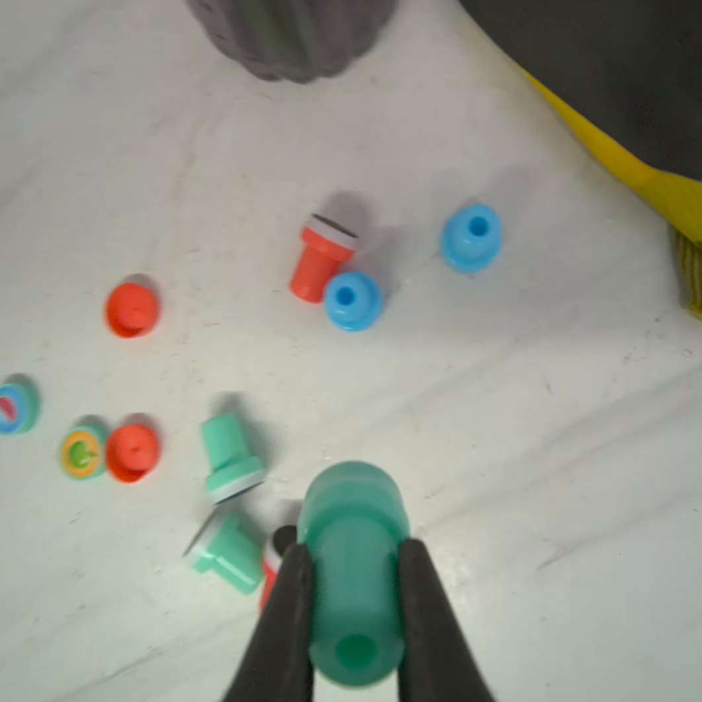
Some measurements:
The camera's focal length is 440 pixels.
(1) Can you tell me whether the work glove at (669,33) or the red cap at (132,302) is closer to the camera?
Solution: the work glove
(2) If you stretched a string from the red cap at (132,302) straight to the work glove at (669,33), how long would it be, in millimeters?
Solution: 271 mm
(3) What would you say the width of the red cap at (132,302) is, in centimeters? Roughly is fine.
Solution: 3 cm
